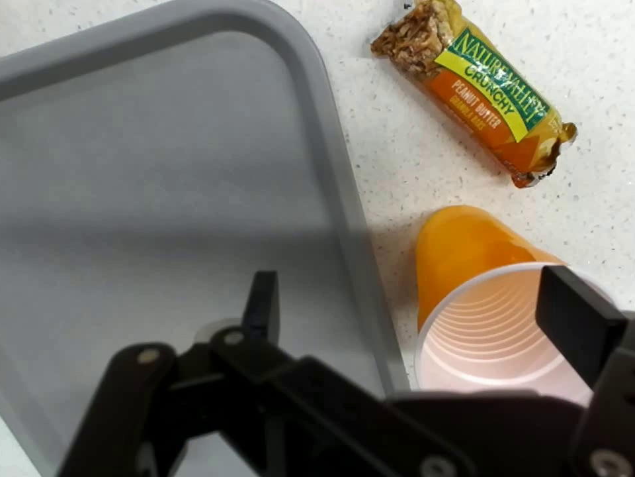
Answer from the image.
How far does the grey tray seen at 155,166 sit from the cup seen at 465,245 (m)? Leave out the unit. 0.193
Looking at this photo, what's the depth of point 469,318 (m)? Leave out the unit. 0.259
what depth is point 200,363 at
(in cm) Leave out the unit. 11.1
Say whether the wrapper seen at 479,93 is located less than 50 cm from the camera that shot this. yes
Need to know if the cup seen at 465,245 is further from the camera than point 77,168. no
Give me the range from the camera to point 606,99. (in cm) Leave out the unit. 27.9
